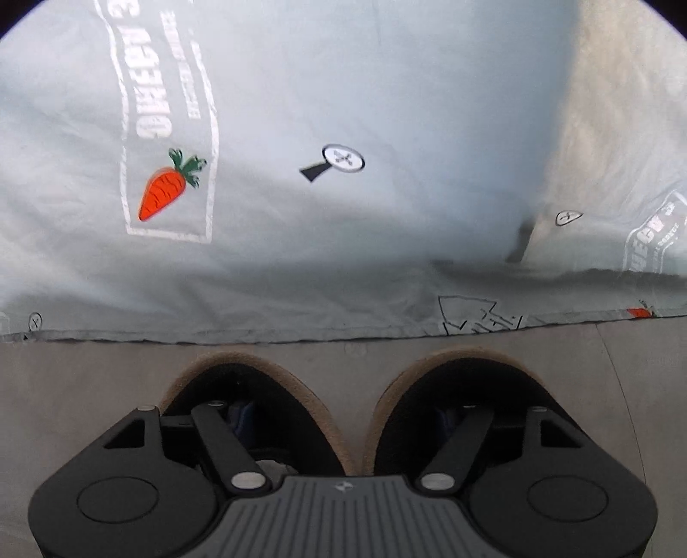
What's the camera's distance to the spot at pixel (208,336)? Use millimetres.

Maybe 235 mm.

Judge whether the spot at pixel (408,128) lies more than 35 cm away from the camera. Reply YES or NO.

NO

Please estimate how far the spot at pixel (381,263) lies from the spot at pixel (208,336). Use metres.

About 0.147 m apart.

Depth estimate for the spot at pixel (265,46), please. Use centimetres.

12.7 cm from the camera.

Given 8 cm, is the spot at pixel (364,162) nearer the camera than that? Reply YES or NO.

NO

